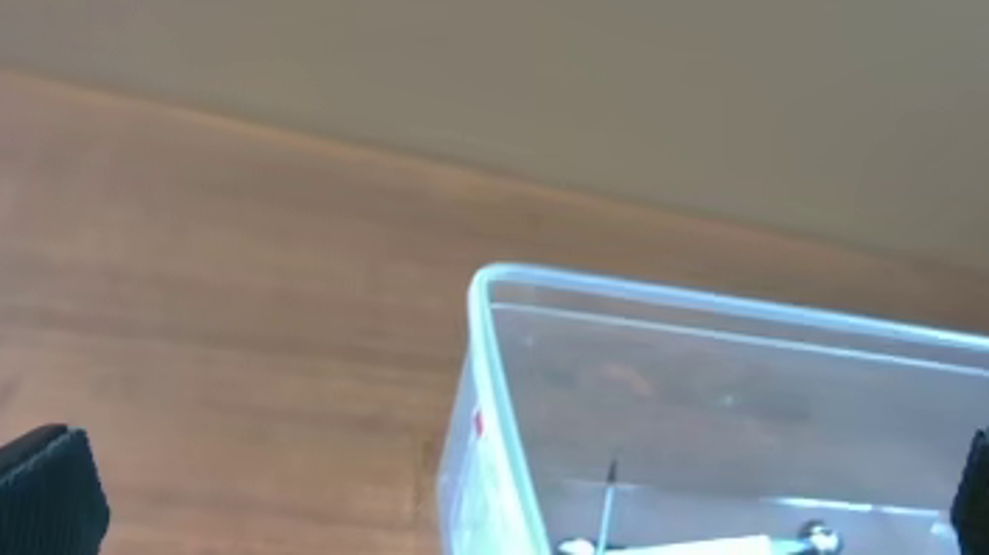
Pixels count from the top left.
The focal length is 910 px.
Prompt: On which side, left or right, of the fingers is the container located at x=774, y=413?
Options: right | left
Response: right

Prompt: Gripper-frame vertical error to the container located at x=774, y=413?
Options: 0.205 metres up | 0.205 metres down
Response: 0.205 metres down

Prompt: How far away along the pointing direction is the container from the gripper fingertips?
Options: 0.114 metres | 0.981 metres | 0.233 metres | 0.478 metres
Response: 0.233 metres

